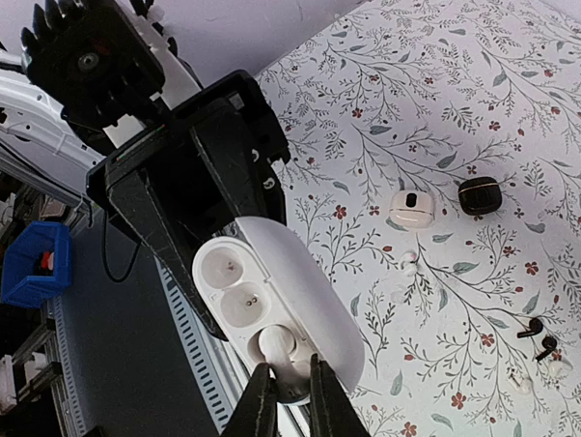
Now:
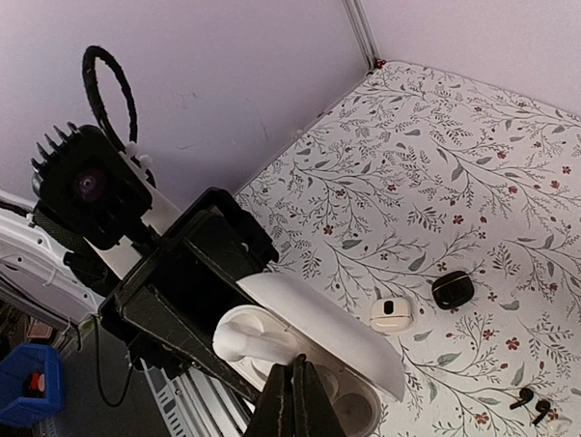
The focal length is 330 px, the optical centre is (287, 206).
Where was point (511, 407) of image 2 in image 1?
[518, 335]
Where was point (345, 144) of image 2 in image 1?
[385, 32]
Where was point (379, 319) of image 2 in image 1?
[400, 211]
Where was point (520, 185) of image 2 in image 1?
[564, 108]
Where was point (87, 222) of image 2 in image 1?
moved
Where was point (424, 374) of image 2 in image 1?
[437, 279]
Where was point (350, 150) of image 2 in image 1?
[389, 38]
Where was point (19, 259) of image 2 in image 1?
[28, 127]
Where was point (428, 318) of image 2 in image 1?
[451, 220]
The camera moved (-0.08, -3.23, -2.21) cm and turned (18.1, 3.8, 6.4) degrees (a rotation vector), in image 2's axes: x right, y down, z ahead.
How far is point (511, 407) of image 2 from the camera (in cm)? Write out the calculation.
Same point in image 1: (518, 335)
Lens distortion: too large to triangulate
Estimated depth ~ 26.2 cm
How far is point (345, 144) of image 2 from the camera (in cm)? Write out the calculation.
Same point in image 1: (385, 32)
Lens distortion: too large to triangulate
Estimated depth ~ 64.1 cm
